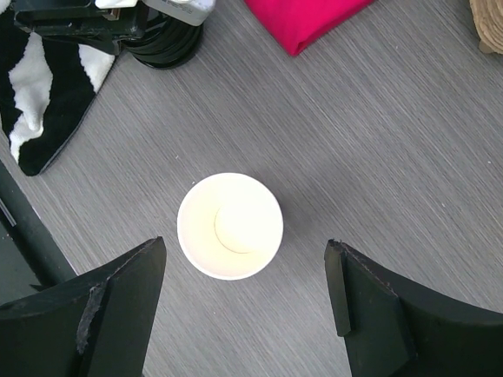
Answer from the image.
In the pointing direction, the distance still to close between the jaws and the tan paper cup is 14.5 cm.
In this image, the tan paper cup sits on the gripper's left.
